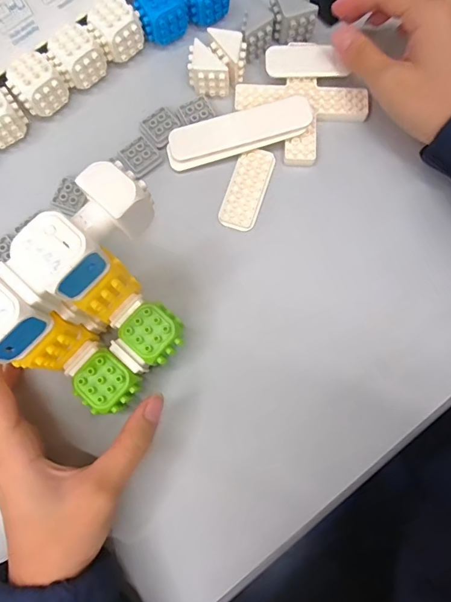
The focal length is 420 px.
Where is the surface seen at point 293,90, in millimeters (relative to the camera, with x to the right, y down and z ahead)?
(53, -164, 328)

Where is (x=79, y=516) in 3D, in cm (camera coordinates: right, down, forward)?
(-7.8, 11.4, 22.4)

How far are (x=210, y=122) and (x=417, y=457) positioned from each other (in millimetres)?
310

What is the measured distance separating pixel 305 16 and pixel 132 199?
241 mm

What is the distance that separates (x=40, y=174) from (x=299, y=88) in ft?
0.705

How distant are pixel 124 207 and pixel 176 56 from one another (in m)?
0.226

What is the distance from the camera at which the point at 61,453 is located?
287 mm

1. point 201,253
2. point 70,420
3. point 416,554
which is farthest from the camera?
point 201,253

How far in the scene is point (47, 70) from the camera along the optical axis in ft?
1.010

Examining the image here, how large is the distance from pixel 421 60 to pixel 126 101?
0.725ft

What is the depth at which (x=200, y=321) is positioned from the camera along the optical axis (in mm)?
307

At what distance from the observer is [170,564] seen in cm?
27.0

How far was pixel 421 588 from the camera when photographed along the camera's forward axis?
228 millimetres

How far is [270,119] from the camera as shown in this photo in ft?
1.042

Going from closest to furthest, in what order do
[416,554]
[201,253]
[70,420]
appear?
[416,554] → [70,420] → [201,253]

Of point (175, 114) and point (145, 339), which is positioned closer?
point (145, 339)

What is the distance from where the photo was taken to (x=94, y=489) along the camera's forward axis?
22.6 centimetres

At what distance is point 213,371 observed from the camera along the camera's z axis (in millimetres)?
299

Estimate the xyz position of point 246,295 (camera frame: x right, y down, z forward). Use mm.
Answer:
(16, -4, 315)

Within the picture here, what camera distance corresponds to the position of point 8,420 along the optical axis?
22.2cm

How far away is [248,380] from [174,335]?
7.0 centimetres

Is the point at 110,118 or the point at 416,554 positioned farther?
the point at 110,118

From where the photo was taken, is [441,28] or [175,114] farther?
[175,114]
